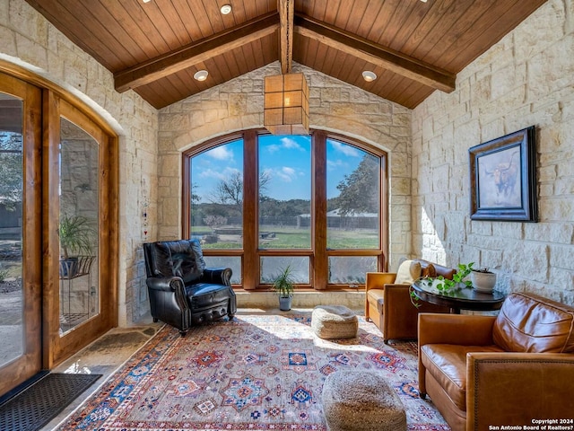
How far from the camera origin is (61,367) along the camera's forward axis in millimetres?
2707

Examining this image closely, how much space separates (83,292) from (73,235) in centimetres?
63

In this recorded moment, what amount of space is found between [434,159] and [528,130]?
1.56 m

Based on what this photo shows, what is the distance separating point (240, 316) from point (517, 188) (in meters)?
3.42

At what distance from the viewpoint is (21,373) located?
243cm

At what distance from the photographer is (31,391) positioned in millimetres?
2338

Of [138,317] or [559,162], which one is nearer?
[559,162]

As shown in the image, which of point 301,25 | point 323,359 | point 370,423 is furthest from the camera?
point 301,25

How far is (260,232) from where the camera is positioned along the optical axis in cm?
469

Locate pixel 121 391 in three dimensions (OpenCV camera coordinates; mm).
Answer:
(-1304, 1389, 2340)

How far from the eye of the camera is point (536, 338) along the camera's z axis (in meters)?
1.81

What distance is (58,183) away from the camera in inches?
112

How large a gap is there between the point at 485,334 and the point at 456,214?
1.63 metres

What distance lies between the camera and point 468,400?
160cm

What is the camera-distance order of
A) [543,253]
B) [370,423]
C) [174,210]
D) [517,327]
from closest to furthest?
1. [370,423]
2. [517,327]
3. [543,253]
4. [174,210]

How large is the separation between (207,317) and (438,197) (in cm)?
327

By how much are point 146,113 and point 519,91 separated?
432cm

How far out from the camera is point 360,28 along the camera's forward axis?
328 cm

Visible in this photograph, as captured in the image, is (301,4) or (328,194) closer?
(301,4)

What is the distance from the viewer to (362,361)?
9.32 ft

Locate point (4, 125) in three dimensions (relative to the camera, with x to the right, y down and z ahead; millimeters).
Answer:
(-2236, -712, 2346)

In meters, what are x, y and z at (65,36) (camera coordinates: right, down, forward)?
(-2.01, -1.63, 2.70)

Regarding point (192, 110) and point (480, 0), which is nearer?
point (480, 0)
